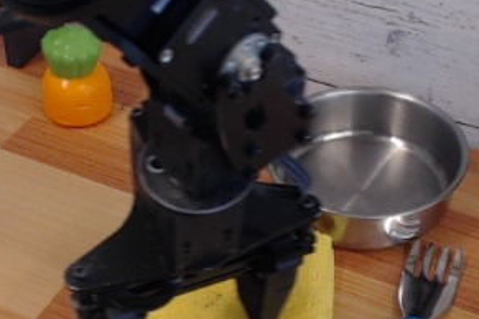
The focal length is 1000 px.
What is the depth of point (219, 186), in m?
0.337
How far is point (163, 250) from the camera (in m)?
0.376
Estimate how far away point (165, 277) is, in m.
0.393
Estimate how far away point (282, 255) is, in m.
0.397
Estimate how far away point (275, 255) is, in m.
0.397
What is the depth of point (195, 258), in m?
0.372
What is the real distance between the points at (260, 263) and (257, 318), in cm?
3.9
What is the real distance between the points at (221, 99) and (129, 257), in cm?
10.7
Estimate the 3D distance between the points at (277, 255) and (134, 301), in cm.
6.0
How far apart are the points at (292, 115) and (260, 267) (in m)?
0.097
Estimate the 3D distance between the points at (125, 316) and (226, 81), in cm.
12.8
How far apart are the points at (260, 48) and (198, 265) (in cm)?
11.1
